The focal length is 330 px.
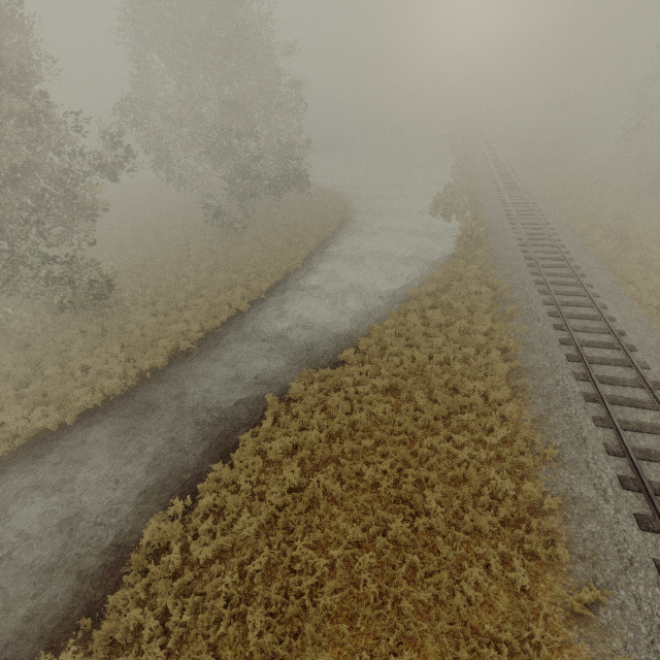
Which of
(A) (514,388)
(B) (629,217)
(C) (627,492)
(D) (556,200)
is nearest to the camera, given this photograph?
(C) (627,492)

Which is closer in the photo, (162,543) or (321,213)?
(162,543)

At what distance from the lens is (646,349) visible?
41.0 feet

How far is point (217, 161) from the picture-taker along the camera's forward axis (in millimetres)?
24484

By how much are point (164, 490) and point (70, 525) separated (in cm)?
263

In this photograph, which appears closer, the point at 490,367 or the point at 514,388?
the point at 514,388

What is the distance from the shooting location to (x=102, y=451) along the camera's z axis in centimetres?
1167

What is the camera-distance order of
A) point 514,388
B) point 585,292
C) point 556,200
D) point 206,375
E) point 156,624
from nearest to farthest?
point 156,624 → point 514,388 → point 206,375 → point 585,292 → point 556,200

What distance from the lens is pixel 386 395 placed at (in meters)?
12.5

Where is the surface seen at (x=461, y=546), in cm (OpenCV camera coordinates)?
(331, 544, 831)

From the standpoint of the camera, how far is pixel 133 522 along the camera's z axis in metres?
9.53

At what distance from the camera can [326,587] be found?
7531 mm

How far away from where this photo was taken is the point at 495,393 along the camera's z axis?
1166cm

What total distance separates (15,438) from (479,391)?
17384mm

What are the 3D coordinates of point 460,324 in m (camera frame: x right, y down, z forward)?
(5.94, -0.26, 15.02)

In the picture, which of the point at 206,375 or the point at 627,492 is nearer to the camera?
the point at 627,492

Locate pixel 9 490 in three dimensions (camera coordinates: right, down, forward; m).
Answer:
(-10.42, 5.22, 10.73)

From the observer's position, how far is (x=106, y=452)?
38.1 feet

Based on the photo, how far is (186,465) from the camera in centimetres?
1088

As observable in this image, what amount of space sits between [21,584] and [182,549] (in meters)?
4.12
